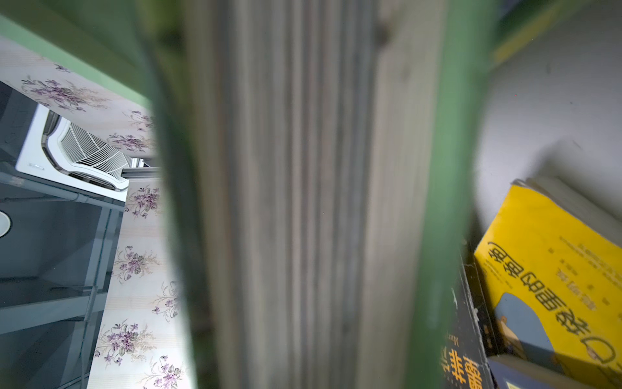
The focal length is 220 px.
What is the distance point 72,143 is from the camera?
1679mm

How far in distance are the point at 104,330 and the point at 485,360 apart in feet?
3.471

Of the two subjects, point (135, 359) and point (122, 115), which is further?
point (135, 359)

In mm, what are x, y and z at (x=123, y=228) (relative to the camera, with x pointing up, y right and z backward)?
(-123, -722, -829)

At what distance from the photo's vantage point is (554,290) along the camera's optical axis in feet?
0.520

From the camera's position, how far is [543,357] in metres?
0.169

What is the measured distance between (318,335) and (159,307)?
949mm

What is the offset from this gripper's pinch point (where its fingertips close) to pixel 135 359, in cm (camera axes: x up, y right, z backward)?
(-45.7, -58.4, -62.2)

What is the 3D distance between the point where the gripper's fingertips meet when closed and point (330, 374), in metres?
0.038

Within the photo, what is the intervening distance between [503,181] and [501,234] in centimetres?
5.4

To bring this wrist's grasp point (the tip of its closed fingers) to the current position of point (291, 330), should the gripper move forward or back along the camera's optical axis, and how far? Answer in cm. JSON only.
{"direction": "back", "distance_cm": 4.0}

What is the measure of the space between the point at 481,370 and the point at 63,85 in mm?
934

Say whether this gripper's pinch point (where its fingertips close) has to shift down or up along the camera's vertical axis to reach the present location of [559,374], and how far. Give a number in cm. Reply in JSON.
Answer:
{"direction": "down", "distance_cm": 6.9}

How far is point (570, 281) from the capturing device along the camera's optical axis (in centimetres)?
14.7

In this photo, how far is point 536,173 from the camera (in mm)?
185

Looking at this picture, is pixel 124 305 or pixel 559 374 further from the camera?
pixel 124 305

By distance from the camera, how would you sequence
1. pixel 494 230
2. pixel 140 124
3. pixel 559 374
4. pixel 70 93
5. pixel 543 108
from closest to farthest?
pixel 559 374 < pixel 543 108 < pixel 494 230 < pixel 70 93 < pixel 140 124

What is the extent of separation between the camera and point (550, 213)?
6.05 inches

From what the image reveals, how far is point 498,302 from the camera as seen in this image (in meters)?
0.209

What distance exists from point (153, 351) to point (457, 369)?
2.940 feet

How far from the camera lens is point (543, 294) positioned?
0.545 ft

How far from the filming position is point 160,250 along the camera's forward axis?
2.661ft

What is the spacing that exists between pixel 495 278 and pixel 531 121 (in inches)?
5.40

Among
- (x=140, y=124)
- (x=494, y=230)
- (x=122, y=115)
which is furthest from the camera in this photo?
(x=140, y=124)

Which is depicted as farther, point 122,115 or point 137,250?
point 137,250

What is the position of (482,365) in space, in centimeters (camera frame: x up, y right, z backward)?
(-15.2, 16.1, -20.6)

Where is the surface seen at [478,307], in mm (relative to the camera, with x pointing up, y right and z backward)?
(-105, 164, -216)
